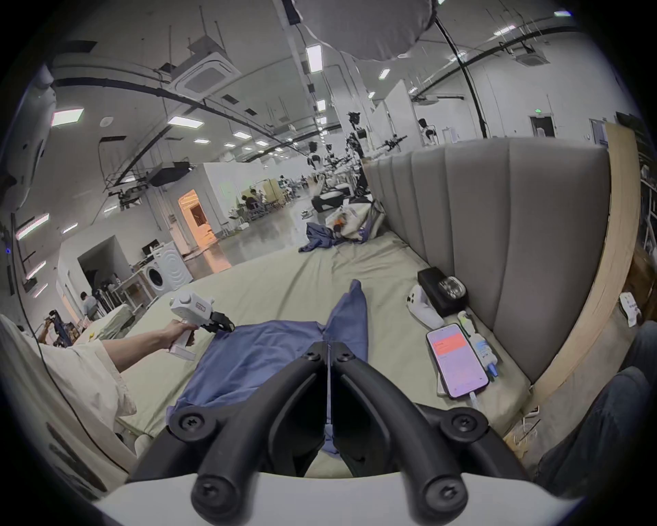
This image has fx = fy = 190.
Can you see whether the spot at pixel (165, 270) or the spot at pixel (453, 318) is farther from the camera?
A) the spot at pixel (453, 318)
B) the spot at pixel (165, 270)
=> B) the spot at pixel (165, 270)
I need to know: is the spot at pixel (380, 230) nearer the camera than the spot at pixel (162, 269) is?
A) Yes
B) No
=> A) Yes
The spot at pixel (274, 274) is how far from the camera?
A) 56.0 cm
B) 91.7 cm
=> B) 91.7 cm
